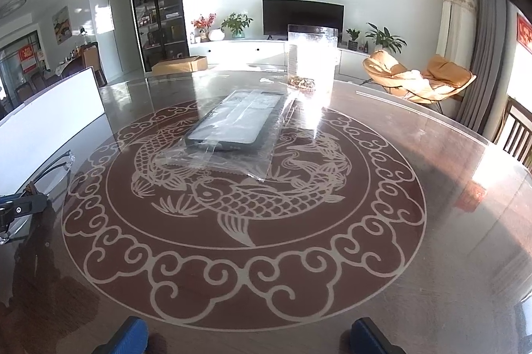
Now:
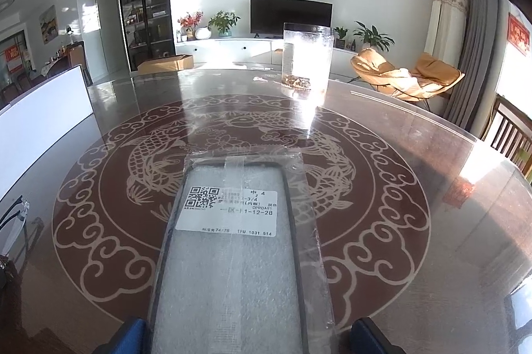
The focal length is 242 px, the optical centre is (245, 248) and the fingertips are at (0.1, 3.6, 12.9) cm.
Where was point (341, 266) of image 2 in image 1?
[327, 256]
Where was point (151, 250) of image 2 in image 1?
[149, 238]
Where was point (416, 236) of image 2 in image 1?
[409, 231]
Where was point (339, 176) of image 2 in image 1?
[334, 172]
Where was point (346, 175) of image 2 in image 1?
[341, 171]
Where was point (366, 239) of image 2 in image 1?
[355, 232]
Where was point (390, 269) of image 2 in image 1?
[378, 262]
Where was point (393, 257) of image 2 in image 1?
[382, 250]
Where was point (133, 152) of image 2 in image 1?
[139, 150]
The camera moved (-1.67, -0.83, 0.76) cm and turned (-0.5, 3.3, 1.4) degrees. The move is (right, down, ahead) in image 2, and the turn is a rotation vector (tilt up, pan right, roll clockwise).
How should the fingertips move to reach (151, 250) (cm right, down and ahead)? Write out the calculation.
Match in image 1: (149, 238)
Lens distortion: small
With the camera's turn undone = (149, 238) rotated by (0.5, -3.3, -1.4) degrees = (132, 238)
Shift in x = 132 − 151 = -19 px
Pixels from centre = 132 − 245 = -113 px
Depth = (focal length × move right − pixels from centre × move ahead) ÷ shift = (242 × (-1.67) − (-113) × 0.76) ÷ (-19) = (-404.14 − (-85.88)) ÷ (-19) = -318.26 ÷ (-19) = 16.8 cm
Right of the camera ≈ -6.9 cm
Down from the camera ≈ 0.1 cm
From the fingertips = (right, down, depth) − fingertips = (-6.9, 0.1, 16.8) − (0.1, 3.6, 12.9) = (-7.0, -3.5, 3.9) cm
Is that point where the fingertips would close? no
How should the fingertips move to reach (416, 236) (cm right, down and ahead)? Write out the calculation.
Match in image 1: (409, 231)
Lens distortion: too large to triangulate
Estimated depth ≈ 15.5 cm
Right of the camera ≈ 13.3 cm
Down from the camera ≈ -1.0 cm
From the fingertips = (right, down, depth) − fingertips = (13.3, -1.0, 15.5) − (0.1, 3.6, 12.9) = (13.2, -4.6, 2.6) cm
Is that point where the fingertips would close? no
